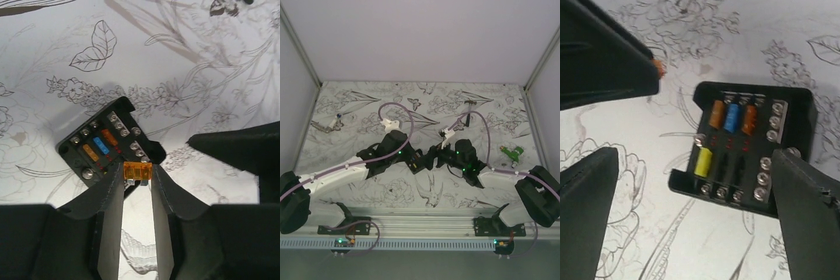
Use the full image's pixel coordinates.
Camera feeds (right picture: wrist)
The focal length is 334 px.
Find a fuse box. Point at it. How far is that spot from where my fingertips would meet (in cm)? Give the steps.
Where the fingertips would meet: at (686, 156), depth ≈ 14.9 cm
Fuse box: at (747, 144), depth ≈ 22.9 cm
Ahead = object depth − fingertip depth = 22.9 − 14.9 = 8.0 cm
Right of the fingertips ≈ 3.9 cm
Down from the fingertips ≈ 0.2 cm
Distance = √(ahead² + right² + down²) = √(8.0² + 3.9² + 0.2²) = 8.9 cm
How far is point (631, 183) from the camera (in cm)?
29.0
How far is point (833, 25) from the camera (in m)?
0.261
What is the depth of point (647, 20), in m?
0.357
